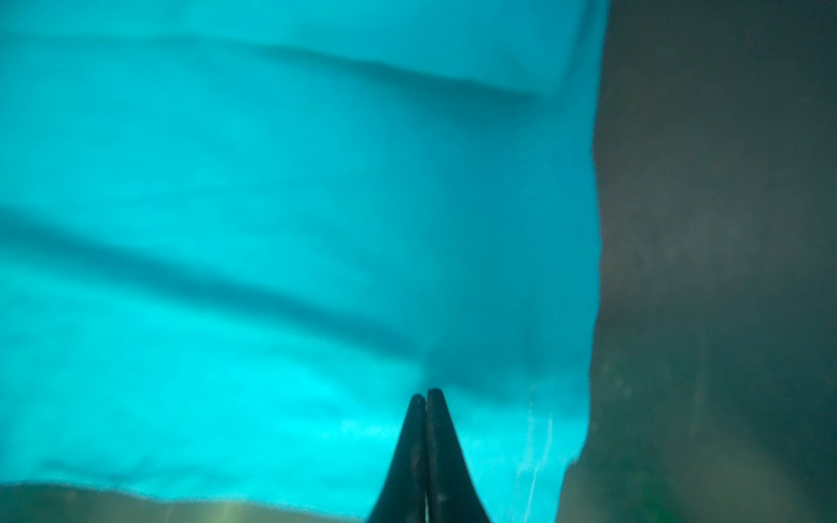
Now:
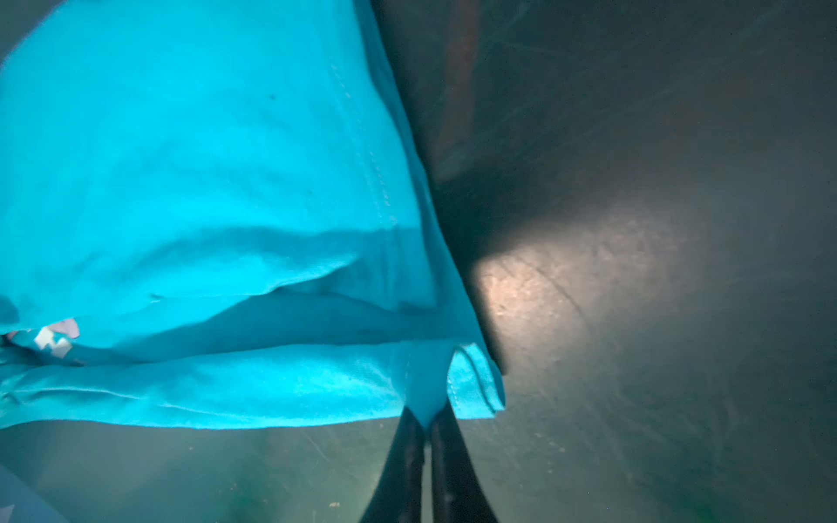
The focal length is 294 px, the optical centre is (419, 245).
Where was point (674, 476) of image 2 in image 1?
[750, 423]
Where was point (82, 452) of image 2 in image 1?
out of view
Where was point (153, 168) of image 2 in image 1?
out of view
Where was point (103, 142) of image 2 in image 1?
out of view
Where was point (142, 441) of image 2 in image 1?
out of view
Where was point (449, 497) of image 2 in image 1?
on the gripper
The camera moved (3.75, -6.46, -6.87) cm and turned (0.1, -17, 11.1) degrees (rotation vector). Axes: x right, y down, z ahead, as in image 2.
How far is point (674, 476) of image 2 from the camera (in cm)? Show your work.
Match in image 1: (750, 423)
Lens distortion: small, but non-square pixels can throw off triangulation
Depth by eye: about 13.3 cm
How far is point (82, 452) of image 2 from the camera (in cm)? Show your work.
Match in image 1: out of view, so can't triangulate
Depth by eye: about 33.0 cm
